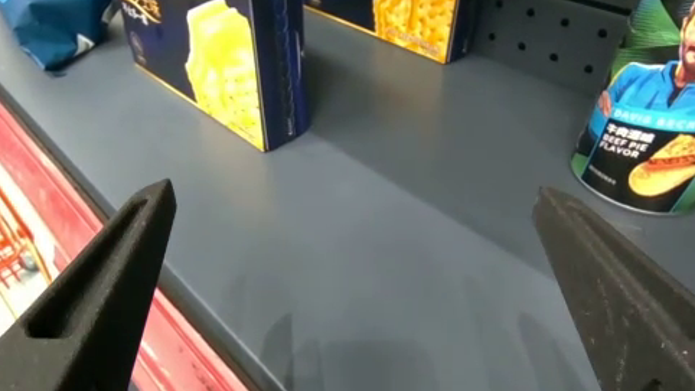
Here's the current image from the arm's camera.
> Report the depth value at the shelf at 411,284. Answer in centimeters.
24
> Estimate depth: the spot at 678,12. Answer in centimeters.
24
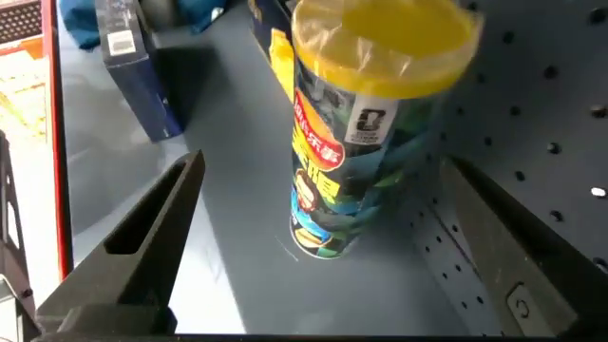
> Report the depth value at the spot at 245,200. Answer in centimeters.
29
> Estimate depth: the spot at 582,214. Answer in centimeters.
14
